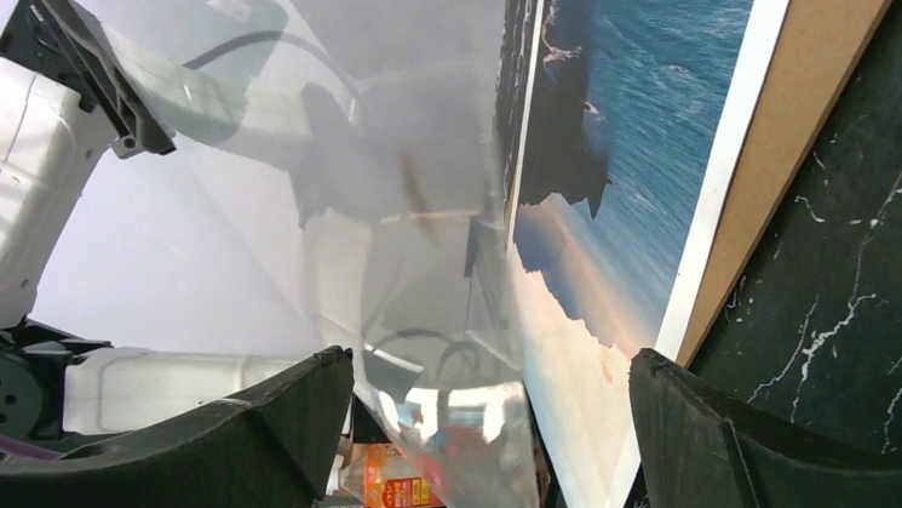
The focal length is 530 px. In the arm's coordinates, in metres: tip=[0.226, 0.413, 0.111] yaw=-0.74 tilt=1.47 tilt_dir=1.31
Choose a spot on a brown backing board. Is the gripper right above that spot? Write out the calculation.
Brown backing board: at (828, 27)
Where the gripper would land: (766, 361)
Error right in the image: about 0.047 m
Error up in the image: about 0.086 m
Image right, in the arm's axes = (cos(yaw), sin(yaw)) = (cos(-0.74), sin(-0.74)) = (0.738, -0.674)
Image up, in the arm's axes = (-sin(yaw), cos(yaw)) = (0.674, 0.738)
Move = error right * image right + error up * image up = 0.047 * (0.738, -0.674) + 0.086 * (0.674, 0.738) = (0.093, 0.032) m
New position = tip + move = (0.226, 0.413) + (0.093, 0.032) = (0.319, 0.445) m
Length of the move = sqrt(0.093^2 + 0.032^2) = 0.098 m
Lined up (within 0.02 m)? 0.098 >= 0.02, so no
